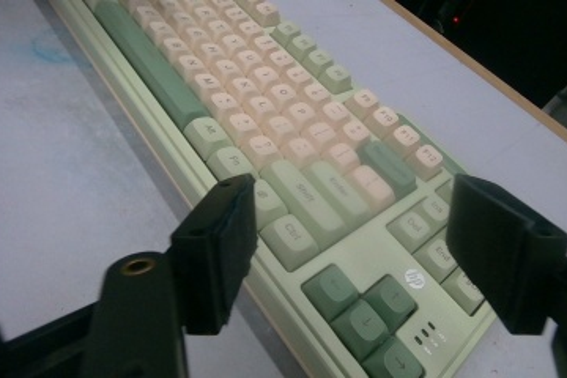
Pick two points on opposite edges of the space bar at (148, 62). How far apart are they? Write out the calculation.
Actual size: about 1.6 cm
Edge pixels: (137, 72), (159, 54)
Apparent size = sqrt((159 - 137)^2 + (72 - 54)^2) = 28 px
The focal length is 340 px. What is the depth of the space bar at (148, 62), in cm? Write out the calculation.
Depth = focal length * actual size / apparent size = 340 * 1.6 / 28 = 19.4 cm
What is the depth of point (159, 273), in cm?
6.5
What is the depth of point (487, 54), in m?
1.679
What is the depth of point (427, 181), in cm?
20.5
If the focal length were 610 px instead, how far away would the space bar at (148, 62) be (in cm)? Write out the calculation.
Depth = focal length * actual size / apparent size = 610 * 1.6 / 28 = 34.9 cm
